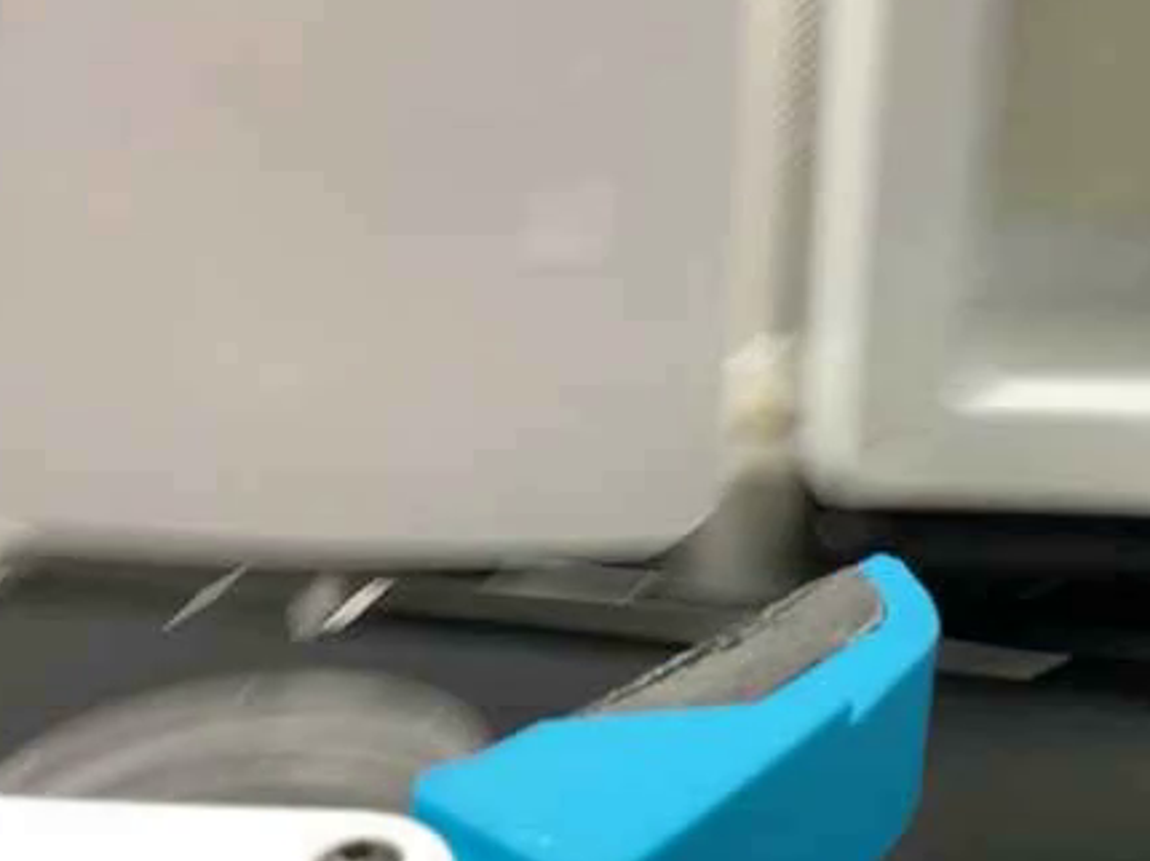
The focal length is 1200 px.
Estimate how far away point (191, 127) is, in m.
0.355
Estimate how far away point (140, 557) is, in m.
0.402
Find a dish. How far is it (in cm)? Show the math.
Location: (252, 731)
Edges: (48, 730), (484, 742)
Apparent span = √((484 - 48)² + (742 - 730)²) = 436 px
Physical span ≈ 12.1 cm
Depth = focal length · physical span / apparent span = 1200 · 12.1 / 436 = 33.3 cm
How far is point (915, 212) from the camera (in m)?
0.334
